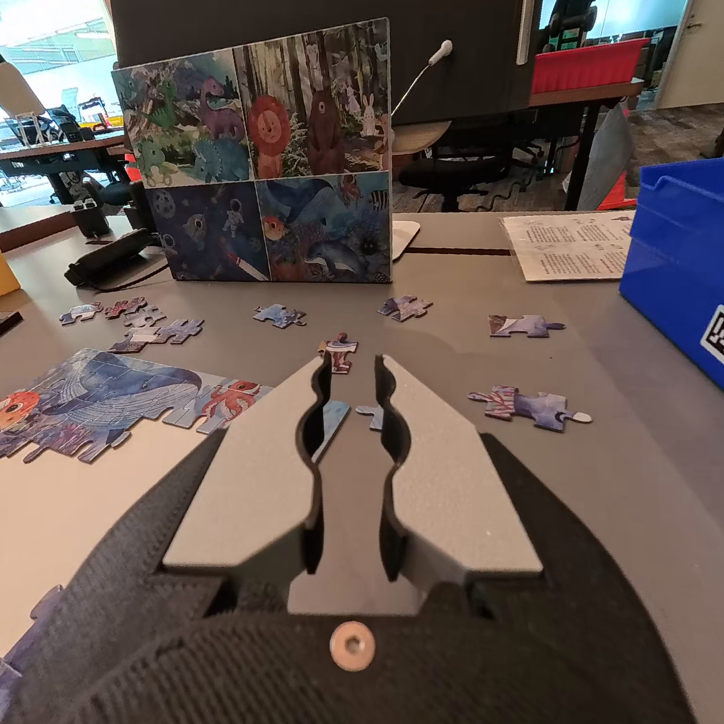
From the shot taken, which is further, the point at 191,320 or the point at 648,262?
the point at 191,320

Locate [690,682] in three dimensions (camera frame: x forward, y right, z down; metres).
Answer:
(0.127, 0.119, 0.117)

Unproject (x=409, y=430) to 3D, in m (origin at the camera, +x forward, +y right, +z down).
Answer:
(0.094, 0.012, 0.018)

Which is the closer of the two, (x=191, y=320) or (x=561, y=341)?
(x=561, y=341)

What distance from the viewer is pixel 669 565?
6.32 inches

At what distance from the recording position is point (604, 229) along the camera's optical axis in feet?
1.607

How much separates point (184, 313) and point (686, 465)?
456 mm

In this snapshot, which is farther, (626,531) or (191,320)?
(191,320)

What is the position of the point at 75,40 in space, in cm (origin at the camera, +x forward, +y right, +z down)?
(497.3, -363.5, -403.0)

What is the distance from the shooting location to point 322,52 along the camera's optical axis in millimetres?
354

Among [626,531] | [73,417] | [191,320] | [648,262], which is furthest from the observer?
[191,320]

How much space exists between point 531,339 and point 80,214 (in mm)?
823

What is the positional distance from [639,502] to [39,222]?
1083 mm

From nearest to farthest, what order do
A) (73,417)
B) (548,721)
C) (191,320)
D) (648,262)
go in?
(548,721), (73,417), (648,262), (191,320)

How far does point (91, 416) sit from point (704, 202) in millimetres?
455

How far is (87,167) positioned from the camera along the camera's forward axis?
224.7cm

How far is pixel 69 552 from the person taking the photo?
19.2 cm

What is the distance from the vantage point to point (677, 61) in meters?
5.396

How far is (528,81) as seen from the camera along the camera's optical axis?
358mm

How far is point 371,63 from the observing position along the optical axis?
0.347 meters

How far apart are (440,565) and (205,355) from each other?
32.8 cm

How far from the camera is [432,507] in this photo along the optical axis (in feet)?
0.237

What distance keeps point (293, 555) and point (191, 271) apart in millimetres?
502
